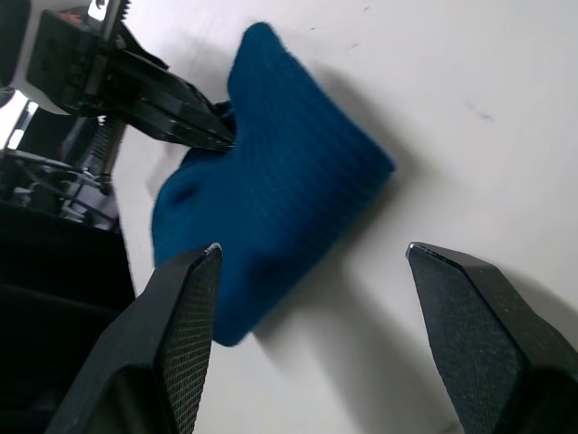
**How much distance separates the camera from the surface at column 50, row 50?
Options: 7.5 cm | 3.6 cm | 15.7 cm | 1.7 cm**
15.7 cm

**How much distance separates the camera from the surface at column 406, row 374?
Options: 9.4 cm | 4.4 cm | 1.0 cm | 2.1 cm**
9.4 cm

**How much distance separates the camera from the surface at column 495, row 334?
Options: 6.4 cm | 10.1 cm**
6.4 cm

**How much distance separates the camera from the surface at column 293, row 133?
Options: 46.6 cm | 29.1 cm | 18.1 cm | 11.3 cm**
11.3 cm

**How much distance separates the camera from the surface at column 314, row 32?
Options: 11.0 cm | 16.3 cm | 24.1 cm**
16.3 cm

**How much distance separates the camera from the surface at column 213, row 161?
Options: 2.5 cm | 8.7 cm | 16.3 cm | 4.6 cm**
16.3 cm

